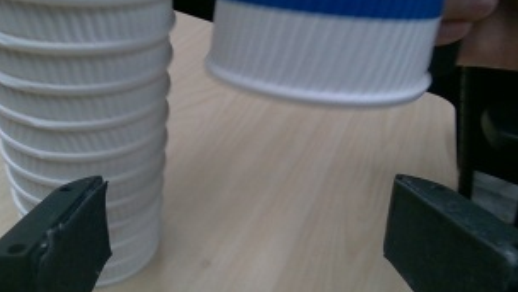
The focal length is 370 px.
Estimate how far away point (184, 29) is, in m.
0.522
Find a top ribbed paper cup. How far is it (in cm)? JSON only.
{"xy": [324, 31], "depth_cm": 9.9}
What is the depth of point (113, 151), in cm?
15.1
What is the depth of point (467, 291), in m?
0.071
